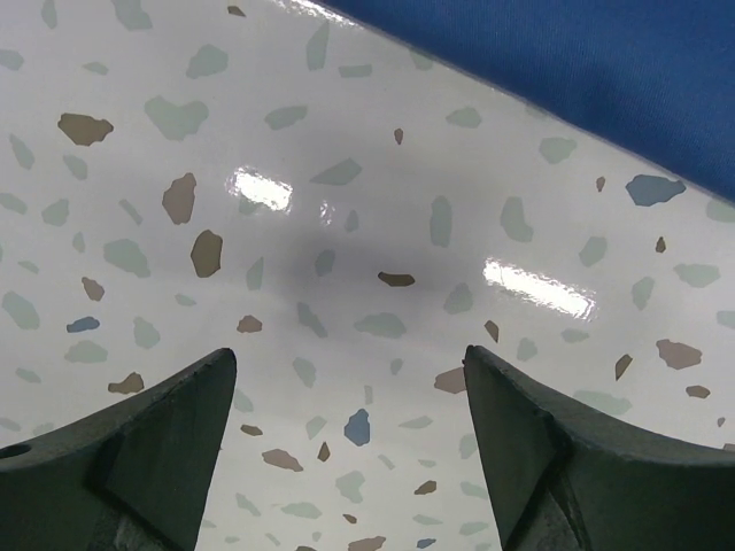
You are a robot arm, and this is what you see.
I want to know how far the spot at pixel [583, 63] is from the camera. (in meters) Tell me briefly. I'd estimate 0.133 m.
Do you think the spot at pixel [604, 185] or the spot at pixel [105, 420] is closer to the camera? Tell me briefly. I'd say the spot at pixel [105, 420].
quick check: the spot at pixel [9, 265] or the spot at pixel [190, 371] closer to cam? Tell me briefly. Closer: the spot at pixel [190, 371]
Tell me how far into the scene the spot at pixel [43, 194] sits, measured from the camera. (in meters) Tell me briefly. 0.169 m from the camera.
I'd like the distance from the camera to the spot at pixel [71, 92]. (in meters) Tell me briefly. Estimated at 0.153 m.
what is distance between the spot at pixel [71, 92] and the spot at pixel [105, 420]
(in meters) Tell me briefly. Straight line: 0.125 m.
